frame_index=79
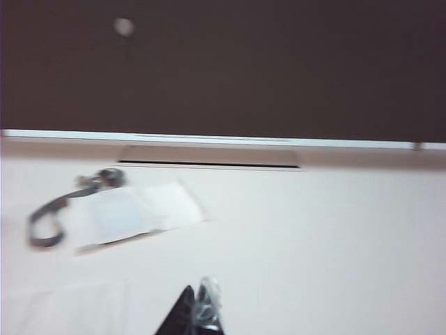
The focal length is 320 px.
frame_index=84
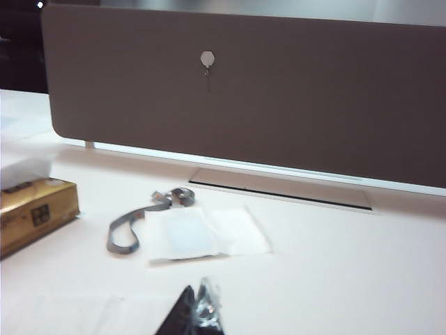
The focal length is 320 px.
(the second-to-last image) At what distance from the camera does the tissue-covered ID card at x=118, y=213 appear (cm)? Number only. 46.4
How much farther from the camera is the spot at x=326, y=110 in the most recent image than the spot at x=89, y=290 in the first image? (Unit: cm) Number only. 35.2
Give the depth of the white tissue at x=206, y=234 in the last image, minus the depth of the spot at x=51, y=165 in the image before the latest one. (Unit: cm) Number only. -13.5
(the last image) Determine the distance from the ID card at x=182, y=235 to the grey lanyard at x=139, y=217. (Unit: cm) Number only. 8.8
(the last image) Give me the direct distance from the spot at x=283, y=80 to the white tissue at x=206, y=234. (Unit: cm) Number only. 38.1
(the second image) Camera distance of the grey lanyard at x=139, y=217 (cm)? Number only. 50.9
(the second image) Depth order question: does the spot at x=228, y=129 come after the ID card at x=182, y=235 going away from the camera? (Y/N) Y
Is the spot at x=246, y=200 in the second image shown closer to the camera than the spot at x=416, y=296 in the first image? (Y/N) N
